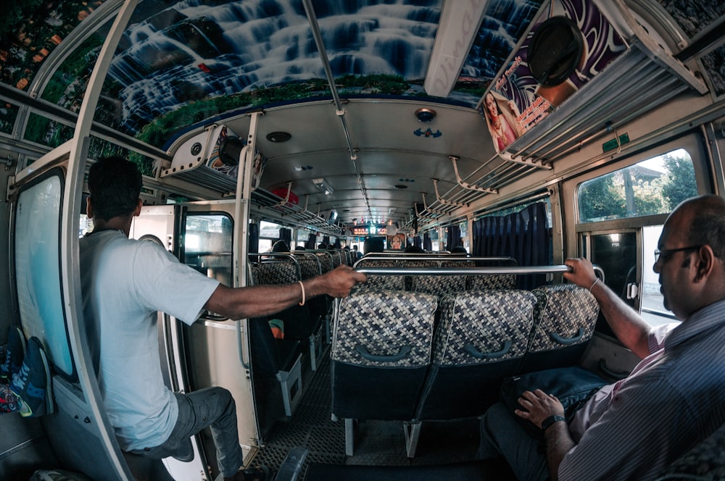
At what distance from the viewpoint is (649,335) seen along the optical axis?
5.40 ft

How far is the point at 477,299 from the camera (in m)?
1.73

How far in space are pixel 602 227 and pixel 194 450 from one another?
5.25 m

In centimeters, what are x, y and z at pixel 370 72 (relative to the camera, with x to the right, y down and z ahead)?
(10, -195, 280)

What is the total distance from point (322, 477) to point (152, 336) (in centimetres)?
128

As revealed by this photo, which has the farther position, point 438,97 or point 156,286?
point 438,97

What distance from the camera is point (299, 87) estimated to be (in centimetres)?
302

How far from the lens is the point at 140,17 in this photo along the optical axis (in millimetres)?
1999

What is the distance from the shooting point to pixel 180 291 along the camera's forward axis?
1.25m

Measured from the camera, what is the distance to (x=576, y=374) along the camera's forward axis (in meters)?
1.92

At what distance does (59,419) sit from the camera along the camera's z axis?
1.42 metres

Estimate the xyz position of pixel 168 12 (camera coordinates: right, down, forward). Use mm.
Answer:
(-1615, -1899, 2018)

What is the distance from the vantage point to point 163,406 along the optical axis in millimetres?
1474

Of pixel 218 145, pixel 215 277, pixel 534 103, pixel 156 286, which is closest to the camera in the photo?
pixel 156 286

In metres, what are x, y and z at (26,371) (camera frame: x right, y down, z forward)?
(-1.84, 0.72, 1.33)

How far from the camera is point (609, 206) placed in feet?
9.10

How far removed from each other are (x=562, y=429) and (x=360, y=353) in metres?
1.22

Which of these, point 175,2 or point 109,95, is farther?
point 109,95

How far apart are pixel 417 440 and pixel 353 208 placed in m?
9.98

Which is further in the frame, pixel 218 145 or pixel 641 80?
pixel 218 145

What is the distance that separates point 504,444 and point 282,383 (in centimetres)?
240

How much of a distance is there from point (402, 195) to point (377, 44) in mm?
6584

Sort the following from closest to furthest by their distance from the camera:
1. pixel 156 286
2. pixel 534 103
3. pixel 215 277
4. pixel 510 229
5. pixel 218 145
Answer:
pixel 156 286 → pixel 534 103 → pixel 215 277 → pixel 218 145 → pixel 510 229
